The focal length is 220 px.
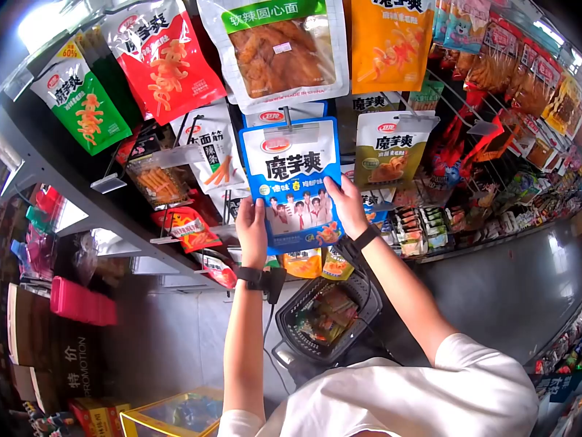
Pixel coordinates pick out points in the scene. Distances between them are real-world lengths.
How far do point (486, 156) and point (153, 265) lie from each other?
1.809 metres

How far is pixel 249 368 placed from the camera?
0.290 meters

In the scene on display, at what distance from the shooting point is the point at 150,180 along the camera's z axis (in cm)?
50.1

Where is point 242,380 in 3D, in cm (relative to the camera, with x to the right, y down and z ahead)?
(-7.6, 24.7, 27.3)

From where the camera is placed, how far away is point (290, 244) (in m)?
0.461

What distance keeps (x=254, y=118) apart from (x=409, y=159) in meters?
0.362

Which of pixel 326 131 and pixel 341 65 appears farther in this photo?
pixel 326 131

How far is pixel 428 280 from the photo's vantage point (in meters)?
1.395

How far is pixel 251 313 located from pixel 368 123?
1.304ft

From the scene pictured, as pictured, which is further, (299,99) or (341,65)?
(299,99)

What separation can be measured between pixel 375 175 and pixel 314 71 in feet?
0.995

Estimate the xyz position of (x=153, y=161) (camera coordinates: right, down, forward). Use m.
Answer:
(-0.338, -0.144, 0.461)

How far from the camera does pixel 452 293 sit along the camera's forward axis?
128.4 centimetres

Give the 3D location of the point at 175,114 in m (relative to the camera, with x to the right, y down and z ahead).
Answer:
(-0.210, -0.191, 0.337)

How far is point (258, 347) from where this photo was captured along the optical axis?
1.085ft

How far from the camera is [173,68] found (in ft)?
0.857

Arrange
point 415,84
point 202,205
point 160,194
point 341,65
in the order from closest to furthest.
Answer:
point 341,65 → point 415,84 → point 160,194 → point 202,205

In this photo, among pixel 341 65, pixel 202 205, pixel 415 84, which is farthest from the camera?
pixel 202 205

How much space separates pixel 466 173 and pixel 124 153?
3.381 ft

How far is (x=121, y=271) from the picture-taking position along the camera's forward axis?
163.0 centimetres

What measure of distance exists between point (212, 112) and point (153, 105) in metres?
0.136

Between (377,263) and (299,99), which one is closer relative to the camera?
(299,99)

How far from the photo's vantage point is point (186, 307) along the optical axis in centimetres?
153.0
